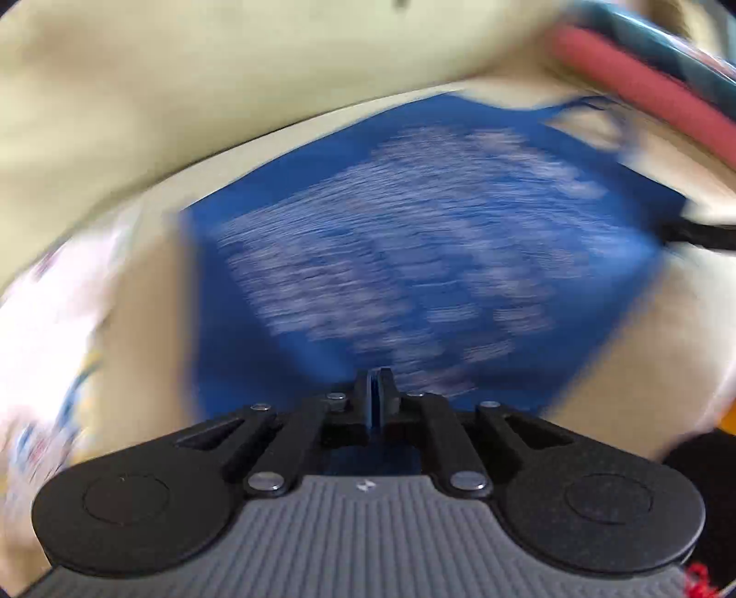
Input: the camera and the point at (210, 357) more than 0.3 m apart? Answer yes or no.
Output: no
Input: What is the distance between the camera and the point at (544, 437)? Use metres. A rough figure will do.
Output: From the lens, the point at (544, 437) is about 0.08 m away.
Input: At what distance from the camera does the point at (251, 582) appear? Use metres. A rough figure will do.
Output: Along the camera's viewing axis, the point at (251, 582) is 0.04 m out.
